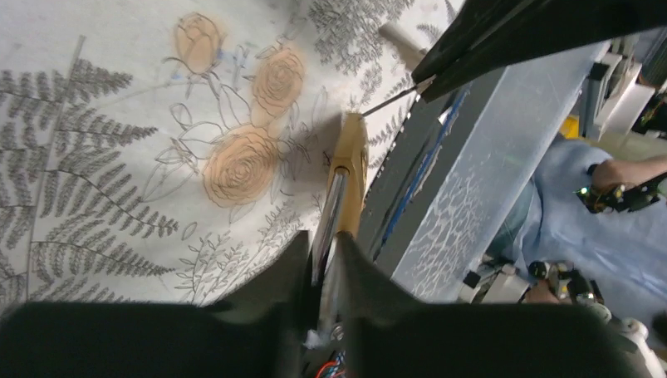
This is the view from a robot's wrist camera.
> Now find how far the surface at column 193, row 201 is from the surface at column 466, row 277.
25.5 in
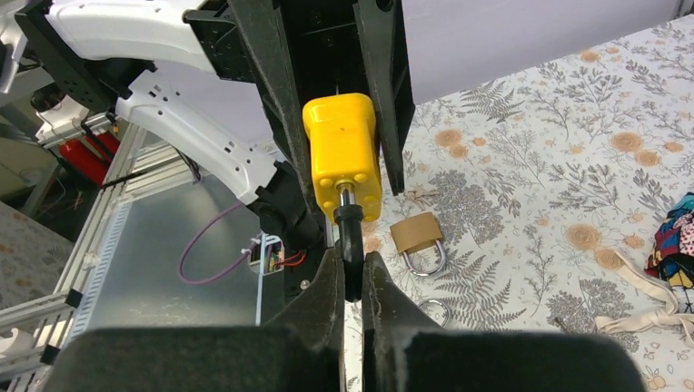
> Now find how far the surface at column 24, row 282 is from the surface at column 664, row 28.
102.3 in
